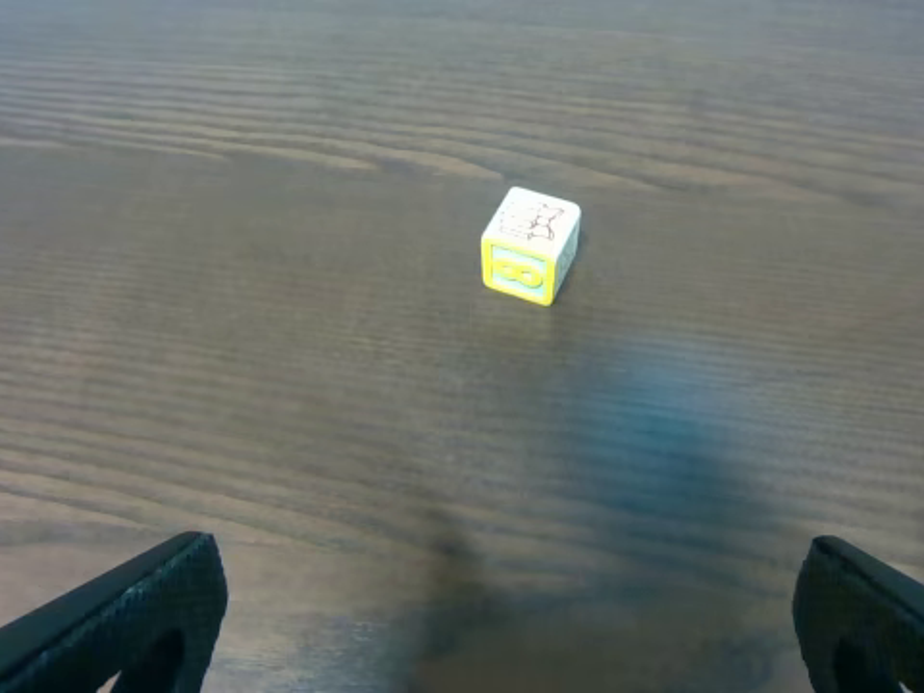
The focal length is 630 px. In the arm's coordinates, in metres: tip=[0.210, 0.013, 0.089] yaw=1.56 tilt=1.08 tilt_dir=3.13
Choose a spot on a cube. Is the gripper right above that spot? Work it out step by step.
Cube: pixel (536, 220)
Going straight down, the gripper lands at: (499, 673)
Gap right in the image ≈ 0.011 m
Gap up in the image ≈ 0.151 m
Image right, in the arm's axes = (cos(yaw), sin(yaw)) = (cos(1.56), sin(1.56)) = (0.011, 1.000)
Image up, in the arm's axes = (-sin(yaw), cos(yaw)) = (-1.000, 0.011)
Move = gap right × image right + gap up × image up = 0.011 × (0.011, 1.000) + 0.151 × (-1.000, 0.011) = (-0.151, 0.013) m
Target = tip + move = (0.210, 0.013) + (-0.151, 0.013) = (0.059, 0.026) m
Length of the move = √((-0.151)² + 0.013²) = 0.152 m
Lined up (within 0.02 m)? 0.152 ≥ 0.02, so no
